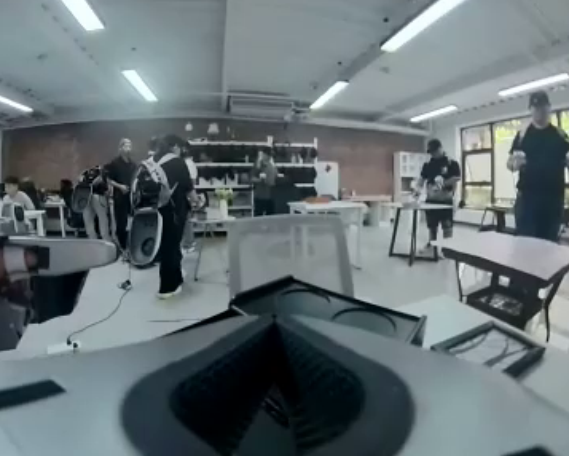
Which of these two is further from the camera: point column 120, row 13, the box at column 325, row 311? point column 120, row 13
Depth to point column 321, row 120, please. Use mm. 4673 mm
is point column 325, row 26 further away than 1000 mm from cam yes
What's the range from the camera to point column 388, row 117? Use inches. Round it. 185 in
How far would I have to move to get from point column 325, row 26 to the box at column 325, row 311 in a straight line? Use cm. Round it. 317 cm
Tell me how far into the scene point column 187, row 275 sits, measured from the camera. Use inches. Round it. 106 in
